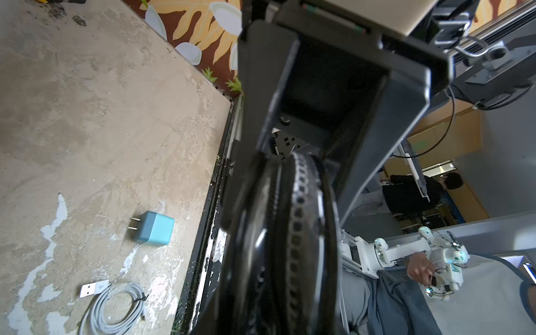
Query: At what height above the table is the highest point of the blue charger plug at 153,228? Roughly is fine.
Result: 28 mm
